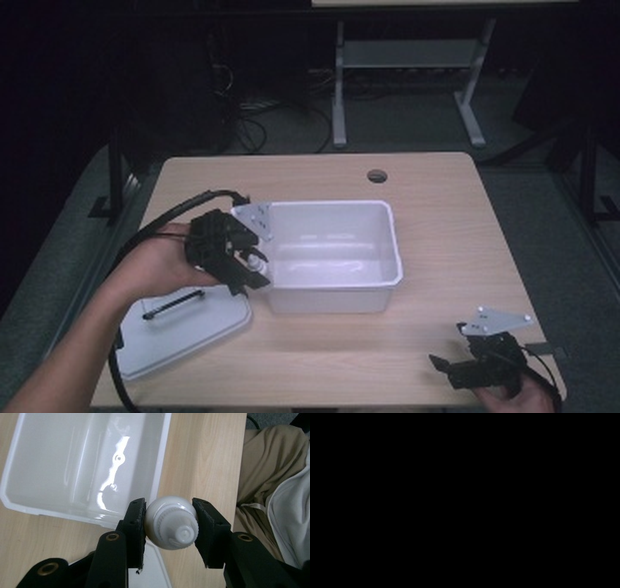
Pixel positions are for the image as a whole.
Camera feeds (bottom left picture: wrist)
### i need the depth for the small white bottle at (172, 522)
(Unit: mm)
about 80 mm

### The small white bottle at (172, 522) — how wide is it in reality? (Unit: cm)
about 3 cm

